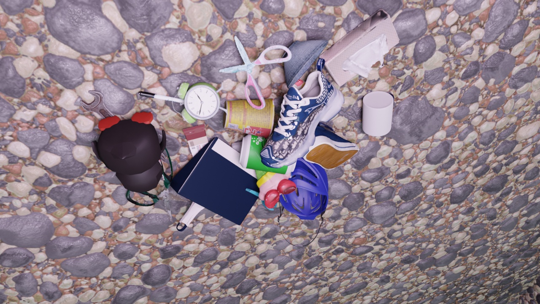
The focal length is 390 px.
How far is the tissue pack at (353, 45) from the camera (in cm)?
92.2
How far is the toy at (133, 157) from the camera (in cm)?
88.0
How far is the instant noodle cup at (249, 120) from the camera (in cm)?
93.7
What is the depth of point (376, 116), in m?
1.024
